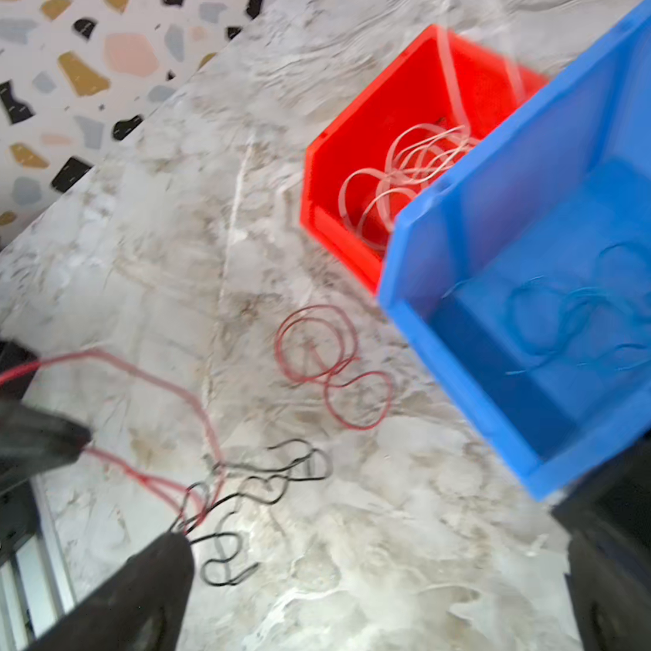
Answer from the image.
How far laterally do the gripper fingers have to travel to be aligned with the blue bin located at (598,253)?
1: right by 163mm 2: left by 163mm
1
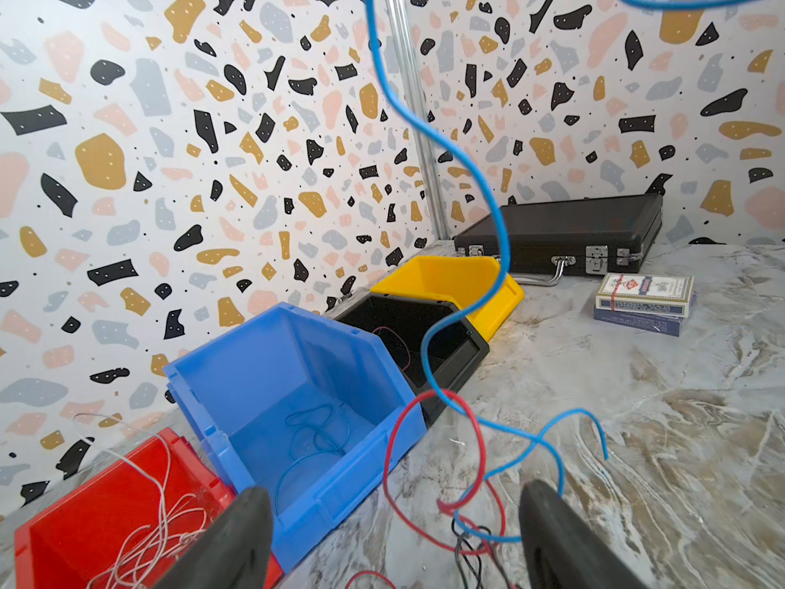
How far laterally do the gripper fingers have to travel to be aligned with the blue bin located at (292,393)?
1: right by 137mm 2: left by 137mm
2
